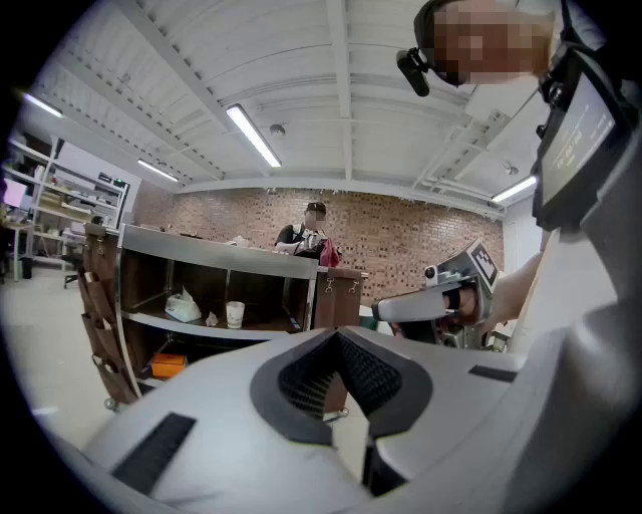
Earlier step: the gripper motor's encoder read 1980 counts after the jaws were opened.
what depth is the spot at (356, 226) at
2.51 m
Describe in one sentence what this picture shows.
A fisheye view past a gripper's jaws shows a workshop-like room with a metal-edged shelf cart holding a few items, a person standing behind it near a brick wall, and another person close by on the right holding a gripper device.
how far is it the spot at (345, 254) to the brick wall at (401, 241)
0.99 m
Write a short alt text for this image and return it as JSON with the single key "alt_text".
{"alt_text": "Wide-angle gripper camera view of a shelf cart and two people in a bright room with a brick wall"}
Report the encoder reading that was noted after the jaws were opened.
1980 counts
